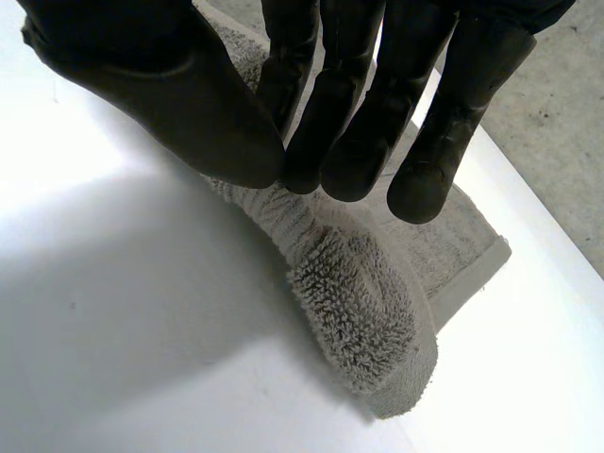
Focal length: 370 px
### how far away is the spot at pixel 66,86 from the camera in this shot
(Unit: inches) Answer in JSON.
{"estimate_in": 6.2}

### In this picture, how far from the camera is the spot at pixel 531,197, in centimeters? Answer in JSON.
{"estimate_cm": 54.7}

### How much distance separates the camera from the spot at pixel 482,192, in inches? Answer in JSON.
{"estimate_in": 16.8}

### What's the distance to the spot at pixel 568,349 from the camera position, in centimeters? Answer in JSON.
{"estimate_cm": 32.4}

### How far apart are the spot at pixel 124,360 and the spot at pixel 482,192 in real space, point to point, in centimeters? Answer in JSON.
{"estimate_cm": 41.9}

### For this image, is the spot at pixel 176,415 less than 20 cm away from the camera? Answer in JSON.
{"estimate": true}

